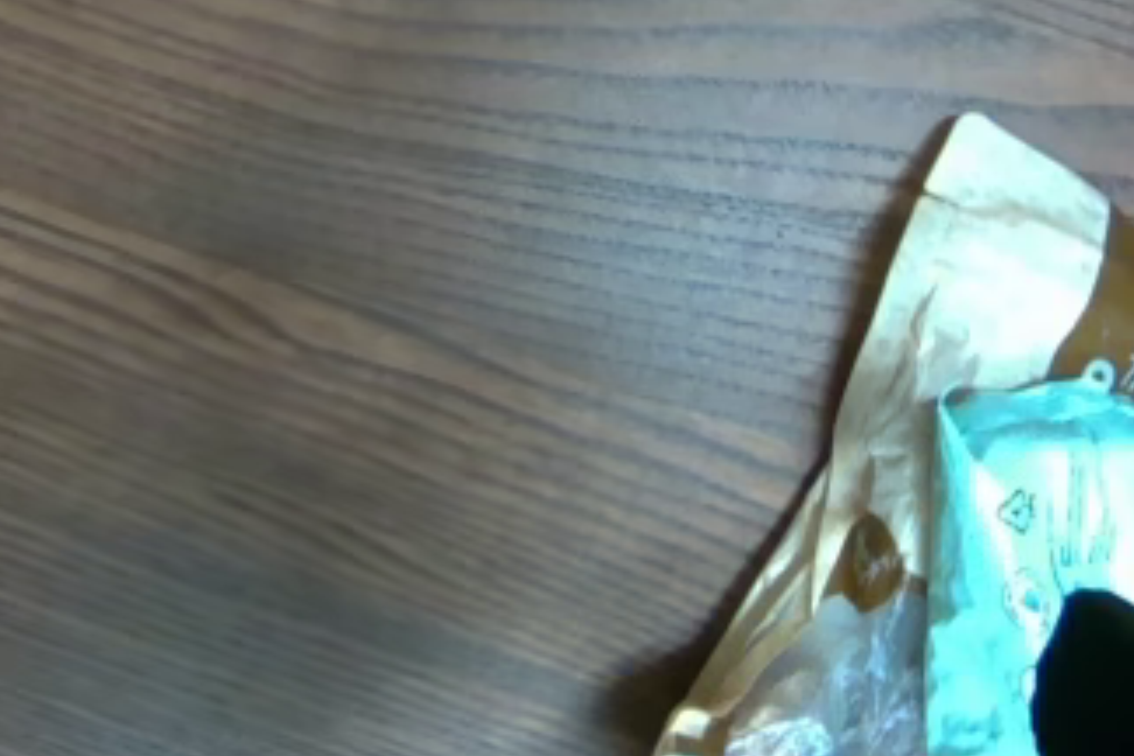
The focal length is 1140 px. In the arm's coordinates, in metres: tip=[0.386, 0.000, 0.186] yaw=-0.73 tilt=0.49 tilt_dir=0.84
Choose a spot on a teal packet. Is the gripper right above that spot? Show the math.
Teal packet: at (1090, 484)
Spot straight below the gripper: (464, 401)
Error right in the picture ≈ 0.132 m
Error up in the picture ≈ -0.011 m
Picture right, in the arm's axes = (cos(yaw), sin(yaw)) = (cos(-0.73), sin(-0.73)) = (0.745, -0.667)
Picture up, in the arm's axes = (-sin(yaw), cos(yaw)) = (0.667, 0.745)
Move = error right × picture right + error up × picture up = 0.132 × (0.745, -0.667) + (-0.011) × (0.667, 0.745) = (0.091, -0.096) m
Goal = tip + move = (0.386, 0.000) + (0.091, -0.096) = (0.477, -0.096) m
Distance to move = √(0.091² + (-0.096)²) = 0.132 m
Lined up (within 0.02 m)? 0.132 ≥ 0.02, so no
